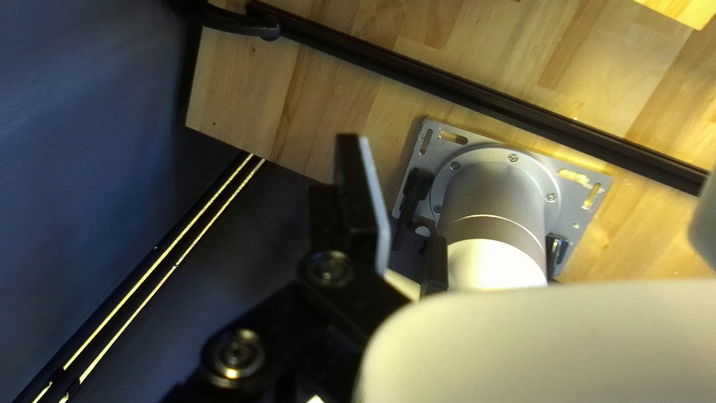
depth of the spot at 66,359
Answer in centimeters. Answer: It's 65.1 centimeters away.
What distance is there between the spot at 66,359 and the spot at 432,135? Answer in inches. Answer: The distance is about 18.5 inches.
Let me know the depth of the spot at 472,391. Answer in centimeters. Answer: It's roughly 6.9 centimeters from the lens.
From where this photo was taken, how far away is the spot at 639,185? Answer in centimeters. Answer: Looks like 60.8 centimeters.
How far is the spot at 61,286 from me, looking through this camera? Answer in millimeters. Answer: About 606 millimeters.
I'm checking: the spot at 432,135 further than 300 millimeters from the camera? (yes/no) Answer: yes
